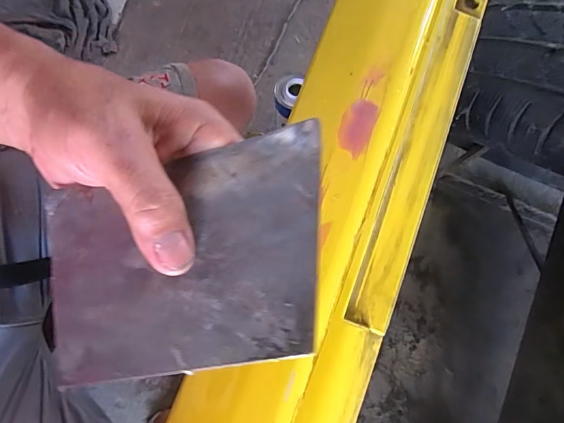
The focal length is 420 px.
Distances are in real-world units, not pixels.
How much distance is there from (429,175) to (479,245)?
78.7cm

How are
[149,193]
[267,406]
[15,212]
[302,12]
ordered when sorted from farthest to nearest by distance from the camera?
[302,12], [15,212], [267,406], [149,193]

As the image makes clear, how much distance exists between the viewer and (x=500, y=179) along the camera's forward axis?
1.023 metres

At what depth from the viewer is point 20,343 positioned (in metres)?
0.408

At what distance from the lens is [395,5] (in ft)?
0.990

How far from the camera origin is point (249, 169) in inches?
7.35

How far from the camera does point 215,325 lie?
6.54 inches

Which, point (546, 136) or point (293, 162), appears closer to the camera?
point (293, 162)

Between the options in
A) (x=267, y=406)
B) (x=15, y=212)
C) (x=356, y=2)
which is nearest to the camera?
(x=267, y=406)

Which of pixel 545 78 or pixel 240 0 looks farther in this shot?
pixel 240 0

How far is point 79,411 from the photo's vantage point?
1.350ft

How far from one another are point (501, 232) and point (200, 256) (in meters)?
0.966

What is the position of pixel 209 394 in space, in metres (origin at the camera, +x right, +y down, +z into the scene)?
(-0.042, 0.106, 0.237)

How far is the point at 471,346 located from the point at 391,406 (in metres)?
0.217

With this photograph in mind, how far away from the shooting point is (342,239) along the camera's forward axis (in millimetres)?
254

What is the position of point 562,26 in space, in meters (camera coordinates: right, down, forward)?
(0.283, -0.186, 0.431)

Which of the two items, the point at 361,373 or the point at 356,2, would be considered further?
the point at 356,2

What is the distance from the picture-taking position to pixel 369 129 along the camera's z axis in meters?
0.271

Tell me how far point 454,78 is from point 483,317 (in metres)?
0.764

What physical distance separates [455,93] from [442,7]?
6.4cm

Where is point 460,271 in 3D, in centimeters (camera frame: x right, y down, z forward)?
(40.5, 13.6, 94.9)

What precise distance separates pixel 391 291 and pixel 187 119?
0.514 feet

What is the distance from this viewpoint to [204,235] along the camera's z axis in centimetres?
18.1
